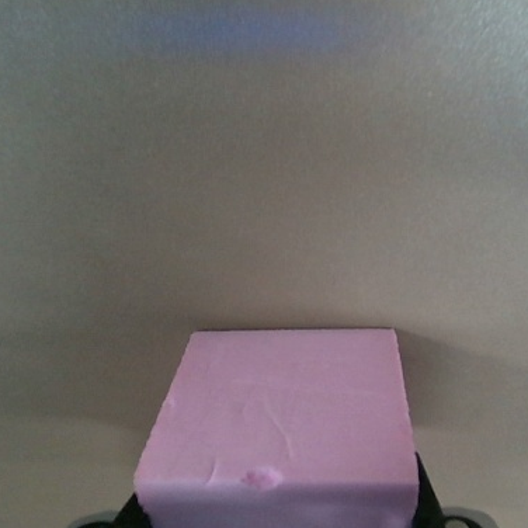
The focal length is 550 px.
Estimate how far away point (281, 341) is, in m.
0.158
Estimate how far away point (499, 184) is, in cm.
14.2
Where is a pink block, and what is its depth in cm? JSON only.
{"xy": [277, 462], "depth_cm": 12.1}
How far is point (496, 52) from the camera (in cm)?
12.8
